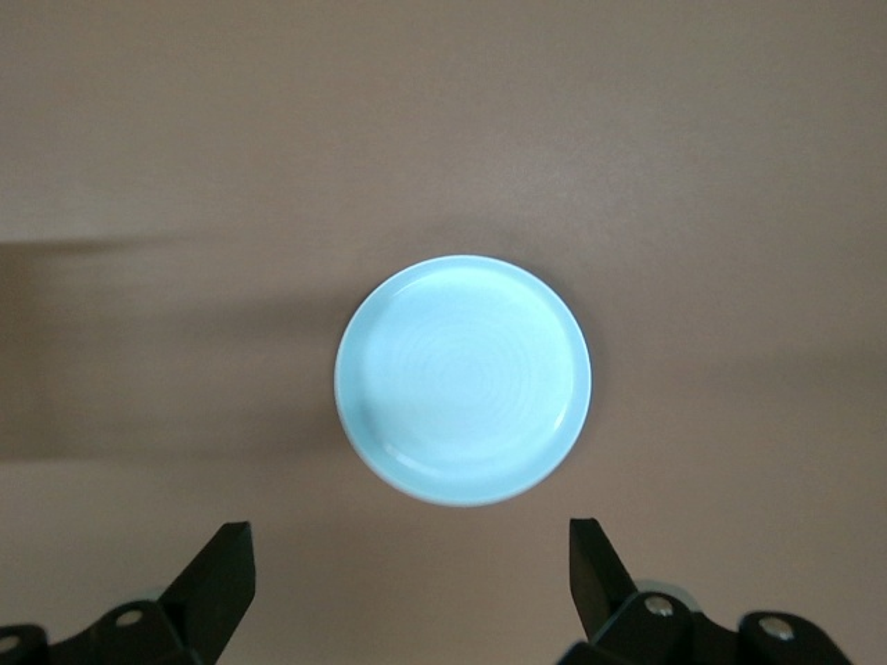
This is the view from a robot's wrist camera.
[request] Any idea how wide the plate at (463, 366) is? In cm, please.
[reply] About 19 centimetres.
[request] depth of the plate at (463, 366)
In cm, please.
[reply] About 40 centimetres.
